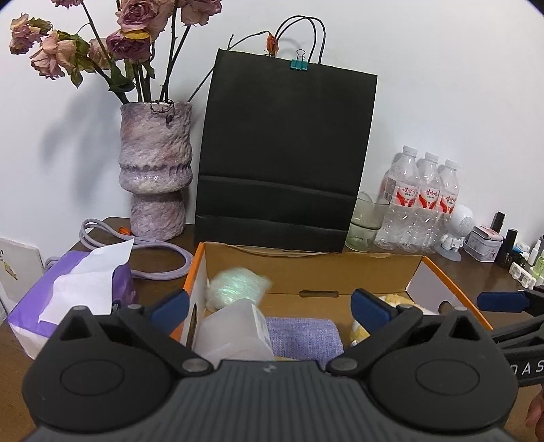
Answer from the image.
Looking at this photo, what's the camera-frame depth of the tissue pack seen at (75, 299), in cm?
16.8 cm

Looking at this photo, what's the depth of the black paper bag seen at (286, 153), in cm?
36.8 cm

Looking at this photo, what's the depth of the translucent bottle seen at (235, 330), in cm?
18.6 cm

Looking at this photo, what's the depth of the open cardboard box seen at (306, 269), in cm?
32.5 cm

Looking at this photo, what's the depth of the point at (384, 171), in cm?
49.6 cm

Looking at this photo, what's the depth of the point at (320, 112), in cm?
34.5 cm

